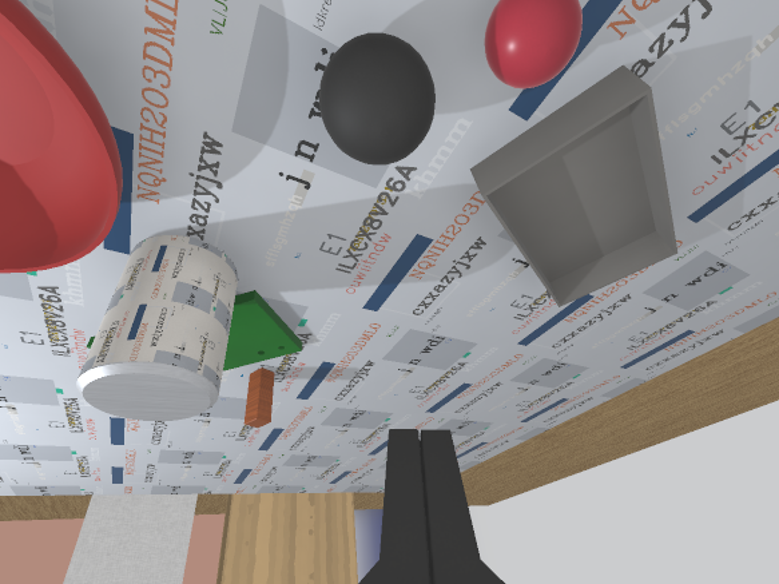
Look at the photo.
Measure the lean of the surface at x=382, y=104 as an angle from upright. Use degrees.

67

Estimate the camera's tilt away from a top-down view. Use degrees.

50

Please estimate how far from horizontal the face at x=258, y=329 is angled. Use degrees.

0

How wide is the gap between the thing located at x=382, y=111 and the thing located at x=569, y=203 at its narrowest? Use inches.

2.3

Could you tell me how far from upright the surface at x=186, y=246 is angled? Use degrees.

0

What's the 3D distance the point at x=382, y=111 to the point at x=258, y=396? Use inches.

12.9

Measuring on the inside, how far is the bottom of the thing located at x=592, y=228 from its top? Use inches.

1.1

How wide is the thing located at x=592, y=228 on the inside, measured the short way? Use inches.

3.7

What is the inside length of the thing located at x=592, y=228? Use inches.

6.2

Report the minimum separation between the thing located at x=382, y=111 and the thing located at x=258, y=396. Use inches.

11.4

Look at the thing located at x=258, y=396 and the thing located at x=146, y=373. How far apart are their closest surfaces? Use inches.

4.9

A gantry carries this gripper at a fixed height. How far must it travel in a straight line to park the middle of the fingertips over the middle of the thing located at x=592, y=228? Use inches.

6.6

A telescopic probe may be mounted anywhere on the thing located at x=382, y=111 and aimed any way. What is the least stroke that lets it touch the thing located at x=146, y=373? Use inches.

5.1

